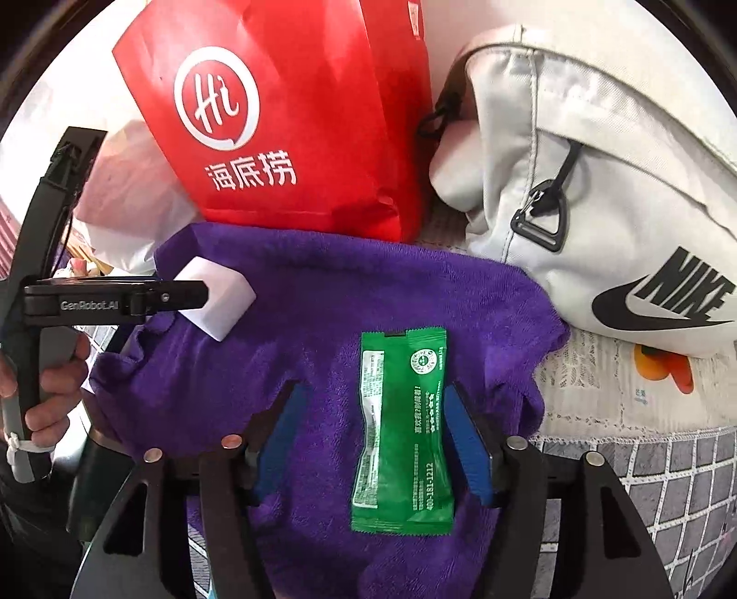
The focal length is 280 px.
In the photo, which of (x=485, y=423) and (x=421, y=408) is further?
(x=421, y=408)

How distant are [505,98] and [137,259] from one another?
0.388 m

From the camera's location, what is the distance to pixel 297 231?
0.687 feet

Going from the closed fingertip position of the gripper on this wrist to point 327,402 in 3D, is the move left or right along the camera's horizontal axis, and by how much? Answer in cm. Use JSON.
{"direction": "left", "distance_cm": 3.0}

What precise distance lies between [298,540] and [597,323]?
230 mm

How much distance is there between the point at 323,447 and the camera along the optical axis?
0.494 feet

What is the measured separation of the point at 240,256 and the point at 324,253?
95mm

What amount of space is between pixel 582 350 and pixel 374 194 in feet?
0.588

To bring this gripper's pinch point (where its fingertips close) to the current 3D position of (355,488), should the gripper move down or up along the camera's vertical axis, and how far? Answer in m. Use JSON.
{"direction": "down", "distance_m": 0.059}

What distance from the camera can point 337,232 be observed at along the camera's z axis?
0.673ft

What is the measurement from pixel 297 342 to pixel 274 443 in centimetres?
11.8

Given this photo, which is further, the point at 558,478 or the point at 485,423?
the point at 485,423

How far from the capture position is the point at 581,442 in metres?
0.125

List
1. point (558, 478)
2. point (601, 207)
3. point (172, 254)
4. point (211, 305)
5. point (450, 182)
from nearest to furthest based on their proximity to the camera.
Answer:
point (558, 478)
point (601, 207)
point (450, 182)
point (211, 305)
point (172, 254)

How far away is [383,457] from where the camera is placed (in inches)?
5.49

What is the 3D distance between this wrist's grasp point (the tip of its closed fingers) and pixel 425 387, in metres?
0.042

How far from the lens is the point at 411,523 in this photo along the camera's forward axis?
0.115 meters

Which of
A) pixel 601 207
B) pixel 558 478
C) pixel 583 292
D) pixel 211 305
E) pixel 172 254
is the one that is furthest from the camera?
pixel 172 254

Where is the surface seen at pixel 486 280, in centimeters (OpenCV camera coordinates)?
(6.7, -2.0, 16.2)

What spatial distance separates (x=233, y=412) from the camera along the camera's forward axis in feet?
0.554

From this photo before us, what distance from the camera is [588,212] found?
11.1 centimetres

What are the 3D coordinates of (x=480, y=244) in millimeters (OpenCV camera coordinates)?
(70, -45, 174)

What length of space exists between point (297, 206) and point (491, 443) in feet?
0.634

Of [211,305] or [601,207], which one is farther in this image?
[211,305]

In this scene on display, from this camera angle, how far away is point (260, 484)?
2.48 inches

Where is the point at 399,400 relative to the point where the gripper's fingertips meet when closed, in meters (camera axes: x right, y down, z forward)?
(0.013, 0.013, 0.028)

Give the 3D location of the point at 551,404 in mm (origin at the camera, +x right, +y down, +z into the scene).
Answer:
(110, 57, 146)
